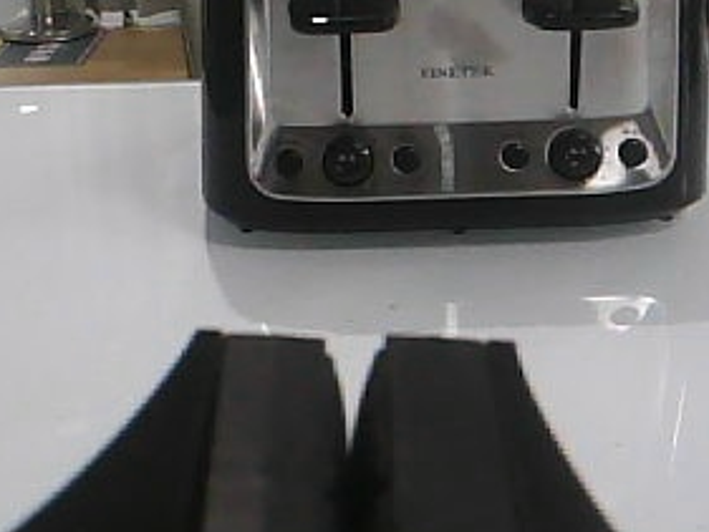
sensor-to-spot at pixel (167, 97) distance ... 0.892 m
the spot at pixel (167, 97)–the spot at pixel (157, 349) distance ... 0.379 m
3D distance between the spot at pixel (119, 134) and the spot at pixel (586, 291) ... 0.359 m
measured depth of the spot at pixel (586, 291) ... 0.595 m
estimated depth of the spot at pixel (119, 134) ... 0.815 m
